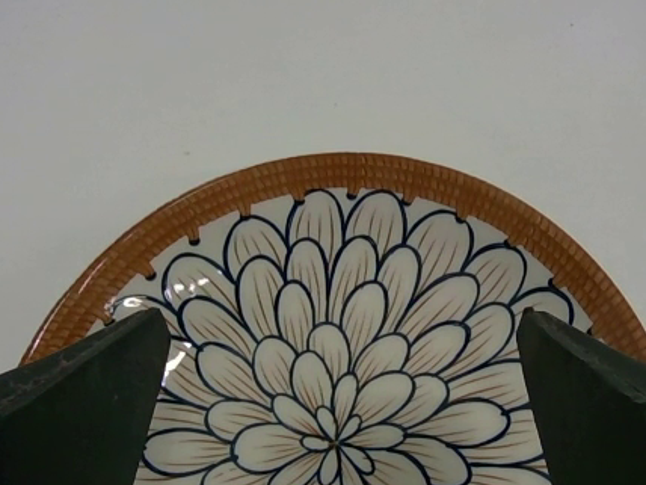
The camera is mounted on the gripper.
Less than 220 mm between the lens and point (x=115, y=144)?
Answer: Nope
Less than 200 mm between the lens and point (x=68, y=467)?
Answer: Yep
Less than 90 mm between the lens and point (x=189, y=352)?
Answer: Nope
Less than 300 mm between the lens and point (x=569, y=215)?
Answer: Yep
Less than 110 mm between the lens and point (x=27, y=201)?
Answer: Nope
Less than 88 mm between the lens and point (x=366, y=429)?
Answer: Nope
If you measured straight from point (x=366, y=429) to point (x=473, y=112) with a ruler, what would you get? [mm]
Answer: The real-world distance between point (x=366, y=429) and point (x=473, y=112) is approximately 158 mm.
